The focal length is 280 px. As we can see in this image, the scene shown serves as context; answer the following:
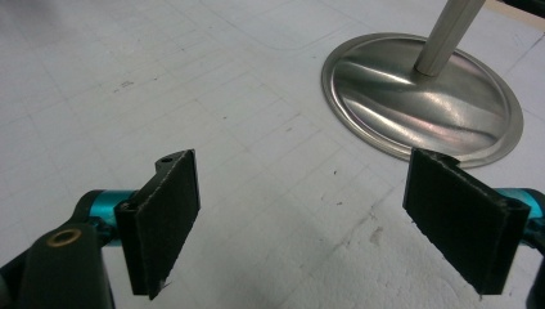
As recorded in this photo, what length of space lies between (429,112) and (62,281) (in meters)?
0.210

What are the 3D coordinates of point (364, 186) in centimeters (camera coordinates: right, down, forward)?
(5.3, 1.8, 16.2)

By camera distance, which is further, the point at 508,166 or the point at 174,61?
the point at 174,61

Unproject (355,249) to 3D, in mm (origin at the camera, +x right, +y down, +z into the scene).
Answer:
(42, 47, 139)

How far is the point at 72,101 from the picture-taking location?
195mm

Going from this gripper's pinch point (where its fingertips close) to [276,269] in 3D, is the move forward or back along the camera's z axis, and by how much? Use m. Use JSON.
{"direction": "forward", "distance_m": 0.020}

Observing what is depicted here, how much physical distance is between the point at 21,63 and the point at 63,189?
0.137 meters

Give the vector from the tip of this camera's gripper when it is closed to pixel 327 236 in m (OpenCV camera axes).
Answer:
(0.019, 0.035, 0.031)

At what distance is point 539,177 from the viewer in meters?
0.171

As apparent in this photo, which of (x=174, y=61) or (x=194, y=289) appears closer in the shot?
(x=194, y=289)

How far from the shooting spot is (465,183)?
7.5 centimetres

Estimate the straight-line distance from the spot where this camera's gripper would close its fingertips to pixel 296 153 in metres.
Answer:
0.062

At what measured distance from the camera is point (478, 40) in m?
0.258

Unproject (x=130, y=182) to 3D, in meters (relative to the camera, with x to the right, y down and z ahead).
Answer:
(-0.080, 0.016, 0.158)

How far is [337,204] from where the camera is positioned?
15.4cm

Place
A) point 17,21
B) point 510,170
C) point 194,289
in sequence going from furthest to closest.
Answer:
point 17,21
point 510,170
point 194,289

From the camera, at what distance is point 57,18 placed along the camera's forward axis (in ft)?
0.845

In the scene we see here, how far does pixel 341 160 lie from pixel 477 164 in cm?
8.5

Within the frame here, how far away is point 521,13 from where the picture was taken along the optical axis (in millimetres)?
293

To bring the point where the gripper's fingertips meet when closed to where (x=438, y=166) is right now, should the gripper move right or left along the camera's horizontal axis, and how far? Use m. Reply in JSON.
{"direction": "right", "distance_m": 0.042}

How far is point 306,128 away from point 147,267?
13.9cm

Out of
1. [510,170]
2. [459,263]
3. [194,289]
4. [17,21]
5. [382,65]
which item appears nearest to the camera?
[459,263]

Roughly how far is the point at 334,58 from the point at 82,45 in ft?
0.694

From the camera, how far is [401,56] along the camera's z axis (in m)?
0.227

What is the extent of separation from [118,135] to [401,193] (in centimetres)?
17.6

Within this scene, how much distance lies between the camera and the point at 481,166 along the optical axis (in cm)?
17.4
